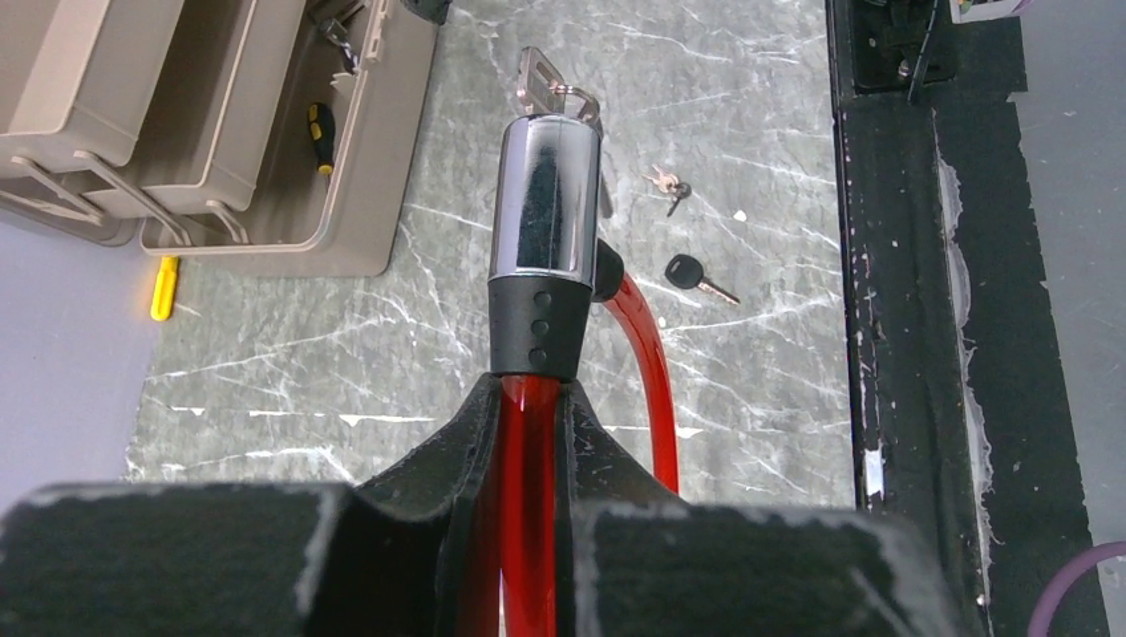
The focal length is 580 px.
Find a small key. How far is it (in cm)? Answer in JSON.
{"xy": [685, 278], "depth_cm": 45.9}
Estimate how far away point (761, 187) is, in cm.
46.2
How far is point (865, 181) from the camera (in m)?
0.435
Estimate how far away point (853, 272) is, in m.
0.423
